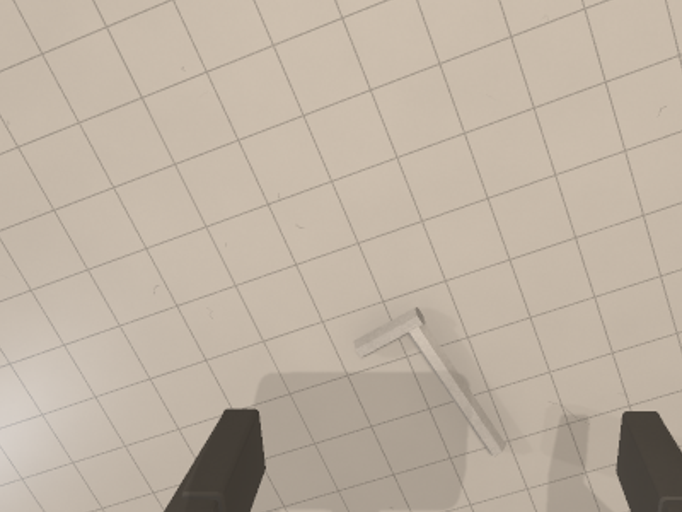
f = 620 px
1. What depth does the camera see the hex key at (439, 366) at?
0.189 m
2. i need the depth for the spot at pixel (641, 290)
0.176 m
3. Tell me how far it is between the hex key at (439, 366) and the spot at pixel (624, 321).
0.058 m
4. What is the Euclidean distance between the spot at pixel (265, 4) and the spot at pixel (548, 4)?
0.074 m
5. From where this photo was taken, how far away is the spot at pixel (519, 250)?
0.177 m
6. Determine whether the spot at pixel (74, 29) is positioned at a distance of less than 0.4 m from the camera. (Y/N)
Y
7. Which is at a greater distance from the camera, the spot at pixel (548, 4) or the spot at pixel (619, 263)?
The spot at pixel (619, 263)
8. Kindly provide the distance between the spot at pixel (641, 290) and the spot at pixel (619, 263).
0.011 m
